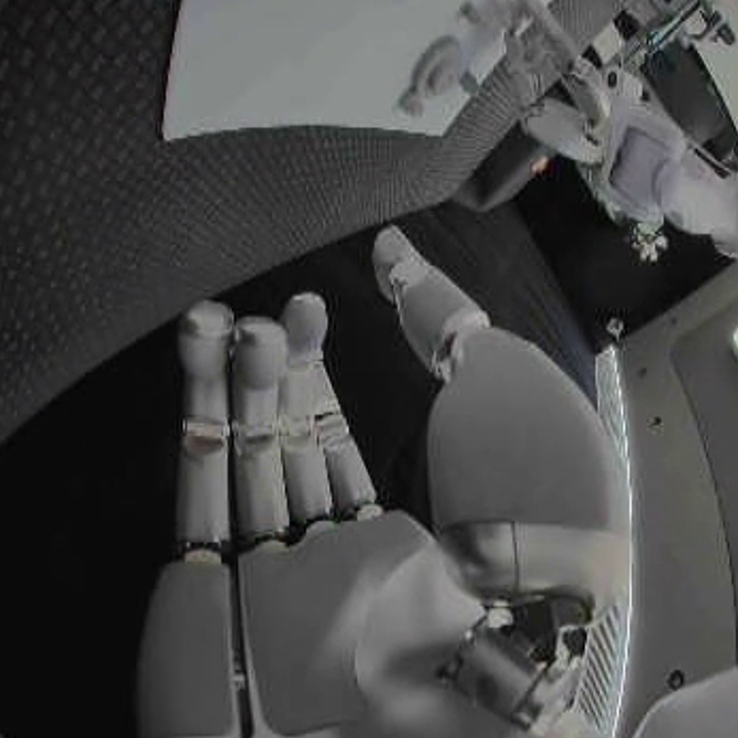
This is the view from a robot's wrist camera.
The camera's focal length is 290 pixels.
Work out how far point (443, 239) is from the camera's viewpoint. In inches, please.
I'd say 52 in.
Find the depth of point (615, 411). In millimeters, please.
Maybe 2169 mm.
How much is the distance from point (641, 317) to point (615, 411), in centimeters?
Close to 78 cm.
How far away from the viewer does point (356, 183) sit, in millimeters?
317 mm or so.
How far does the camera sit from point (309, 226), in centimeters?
Around 32 cm.
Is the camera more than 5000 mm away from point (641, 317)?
no
